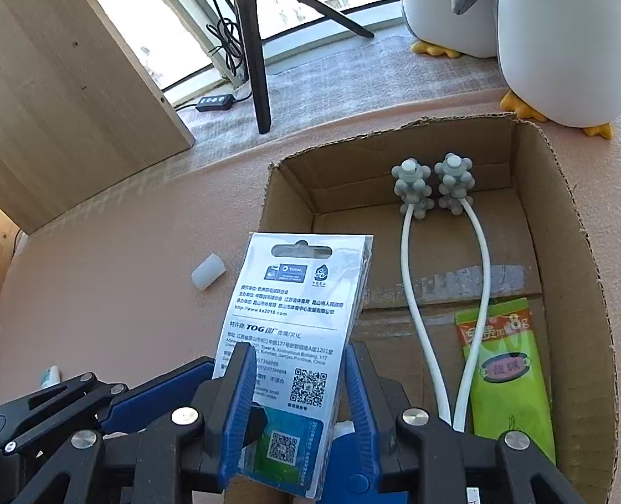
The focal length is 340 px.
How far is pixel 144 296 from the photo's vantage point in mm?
312

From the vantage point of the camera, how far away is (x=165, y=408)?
0.127 m

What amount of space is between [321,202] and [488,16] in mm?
234

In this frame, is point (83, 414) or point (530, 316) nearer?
point (83, 414)

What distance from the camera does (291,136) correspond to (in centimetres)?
32.5

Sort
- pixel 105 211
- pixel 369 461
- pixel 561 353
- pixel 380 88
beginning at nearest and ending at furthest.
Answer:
pixel 369 461
pixel 561 353
pixel 380 88
pixel 105 211

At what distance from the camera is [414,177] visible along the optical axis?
0.619ft

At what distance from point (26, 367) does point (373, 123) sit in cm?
58.5

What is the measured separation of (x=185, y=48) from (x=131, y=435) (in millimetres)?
518

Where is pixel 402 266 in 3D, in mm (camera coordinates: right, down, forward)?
(54, 8, 194)

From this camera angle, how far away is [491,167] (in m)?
0.199

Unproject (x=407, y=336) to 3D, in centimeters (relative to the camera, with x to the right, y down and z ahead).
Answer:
(5.8, 5.0, 19.3)

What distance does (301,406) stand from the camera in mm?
119

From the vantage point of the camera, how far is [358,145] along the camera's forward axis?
0.667 ft

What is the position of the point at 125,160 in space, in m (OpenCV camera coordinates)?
(-0.262, -0.133, 0.425)

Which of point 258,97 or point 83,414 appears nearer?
point 83,414

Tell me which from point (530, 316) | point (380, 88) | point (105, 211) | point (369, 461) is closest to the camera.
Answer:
point (369, 461)

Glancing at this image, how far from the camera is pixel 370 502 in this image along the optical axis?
0.120 meters

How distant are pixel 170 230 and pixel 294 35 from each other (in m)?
0.318

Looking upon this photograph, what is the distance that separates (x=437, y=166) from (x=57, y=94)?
18.37 inches

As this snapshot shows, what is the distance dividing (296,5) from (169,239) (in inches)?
13.83

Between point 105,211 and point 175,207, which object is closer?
point 175,207

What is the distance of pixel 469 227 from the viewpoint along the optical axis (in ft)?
0.677
